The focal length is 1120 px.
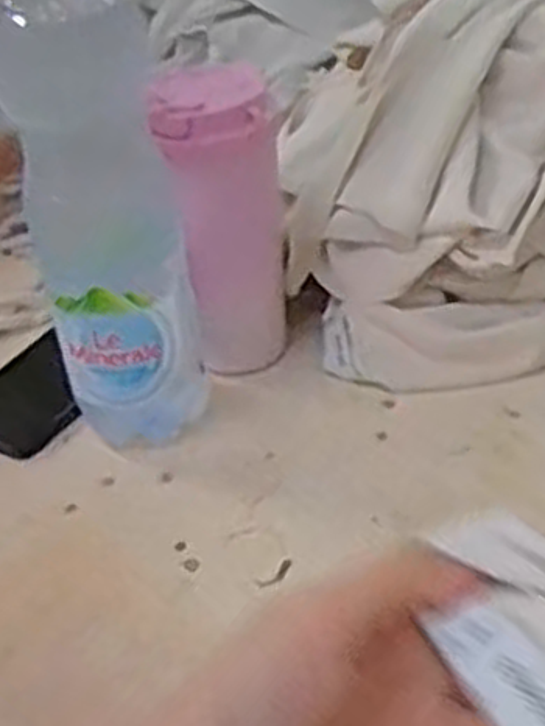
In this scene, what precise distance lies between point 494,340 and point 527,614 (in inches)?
17.53

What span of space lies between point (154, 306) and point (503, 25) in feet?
0.981

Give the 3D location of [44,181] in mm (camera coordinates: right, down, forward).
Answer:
(-129, -103, 641)

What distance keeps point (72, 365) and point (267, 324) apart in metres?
0.140

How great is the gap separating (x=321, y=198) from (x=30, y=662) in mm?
344

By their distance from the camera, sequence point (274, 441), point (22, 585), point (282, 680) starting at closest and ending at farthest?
point (282, 680) < point (22, 585) < point (274, 441)

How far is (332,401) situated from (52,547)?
19.5cm

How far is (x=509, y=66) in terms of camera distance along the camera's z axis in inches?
28.20

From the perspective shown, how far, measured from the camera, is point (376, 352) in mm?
721

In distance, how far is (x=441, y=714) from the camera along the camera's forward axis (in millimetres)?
314

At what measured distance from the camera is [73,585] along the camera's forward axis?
62.4 cm

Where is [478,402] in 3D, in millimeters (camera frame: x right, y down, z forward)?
(128, 25, 691)

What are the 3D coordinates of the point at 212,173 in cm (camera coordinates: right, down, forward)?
(-3.4, -10.9, 64.7)

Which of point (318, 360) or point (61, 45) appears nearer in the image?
point (61, 45)

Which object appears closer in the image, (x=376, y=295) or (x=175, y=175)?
(x=175, y=175)

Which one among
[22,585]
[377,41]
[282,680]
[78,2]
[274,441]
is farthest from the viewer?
[377,41]

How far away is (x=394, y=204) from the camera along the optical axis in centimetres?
72.0

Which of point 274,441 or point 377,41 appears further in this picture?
point 377,41

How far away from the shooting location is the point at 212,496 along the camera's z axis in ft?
2.171

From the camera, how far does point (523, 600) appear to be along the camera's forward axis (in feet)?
0.949

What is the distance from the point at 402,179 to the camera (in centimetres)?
72.0

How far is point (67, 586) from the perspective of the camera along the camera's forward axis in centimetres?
62.4

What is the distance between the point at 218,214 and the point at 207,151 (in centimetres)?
4.1
